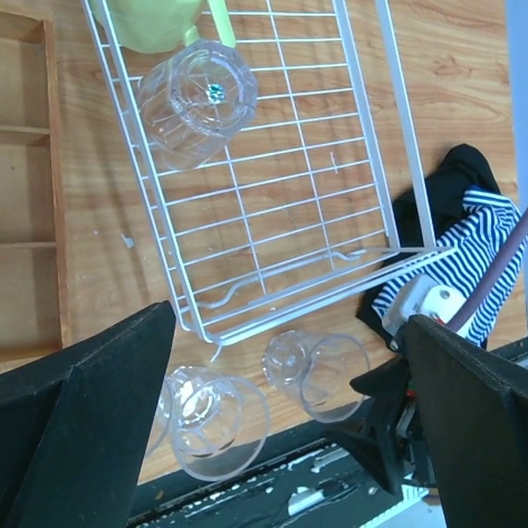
Q: How far away from the fingertips is the yellow-green mug at 153,22? Use a full sentence.
A: From the fingertips, the distance to the yellow-green mug at 153,22 comes to 10.6 inches.
Q: The dish rack at 275,231 - right of the hand or not?
A: No
Q: How far does the TCP still need to travel forward to reach the level of the dish rack at 275,231? Use a full sentence.
A: The dish rack at 275,231 lies ahead of the gripper tips, along the gripper axis, by 9.9 inches.
